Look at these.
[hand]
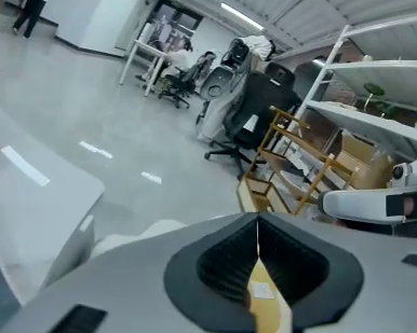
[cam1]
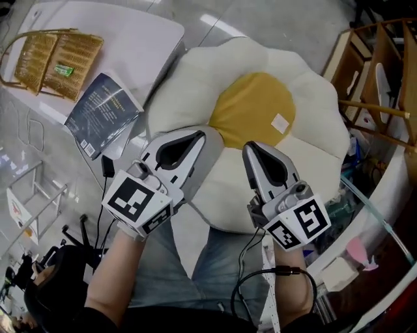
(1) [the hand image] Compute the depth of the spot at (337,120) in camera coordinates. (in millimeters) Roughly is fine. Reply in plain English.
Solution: The spot at (337,120) sits about 1128 mm away.
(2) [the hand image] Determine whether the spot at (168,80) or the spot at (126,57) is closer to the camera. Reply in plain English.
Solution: The spot at (168,80) is closest.
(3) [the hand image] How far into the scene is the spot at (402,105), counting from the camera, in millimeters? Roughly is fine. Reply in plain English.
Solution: 693 mm.
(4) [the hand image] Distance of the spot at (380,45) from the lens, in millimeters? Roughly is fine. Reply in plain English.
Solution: Estimated at 671 mm.
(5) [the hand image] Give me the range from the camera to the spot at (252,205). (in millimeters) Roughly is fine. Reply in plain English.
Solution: 1119 mm, roughly.
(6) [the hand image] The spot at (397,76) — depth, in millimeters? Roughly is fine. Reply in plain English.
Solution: Roughly 506 mm from the viewpoint.
